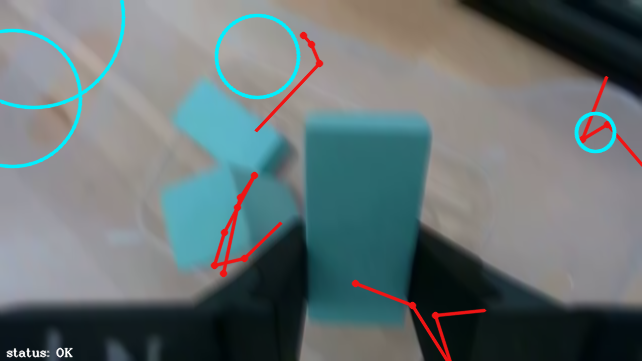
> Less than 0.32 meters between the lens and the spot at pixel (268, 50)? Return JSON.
{"value": true}
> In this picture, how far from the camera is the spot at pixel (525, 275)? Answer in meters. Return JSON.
{"value_m": 0.137}
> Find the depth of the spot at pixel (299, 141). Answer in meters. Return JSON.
{"value_m": 0.170}
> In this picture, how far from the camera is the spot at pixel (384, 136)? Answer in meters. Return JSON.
{"value_m": 0.078}
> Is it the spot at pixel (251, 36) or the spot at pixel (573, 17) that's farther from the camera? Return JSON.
{"value": "spot at pixel (251, 36)"}
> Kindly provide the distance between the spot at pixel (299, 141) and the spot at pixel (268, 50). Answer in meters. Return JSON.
{"value_m": 0.056}
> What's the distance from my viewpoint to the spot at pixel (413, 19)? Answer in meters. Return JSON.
{"value_m": 0.165}
